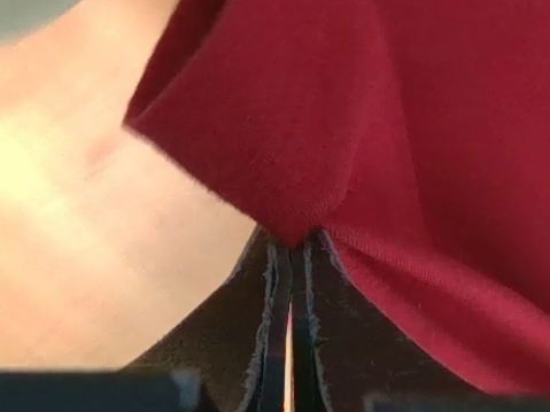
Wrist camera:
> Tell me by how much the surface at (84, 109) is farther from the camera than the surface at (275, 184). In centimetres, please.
10.8 centimetres
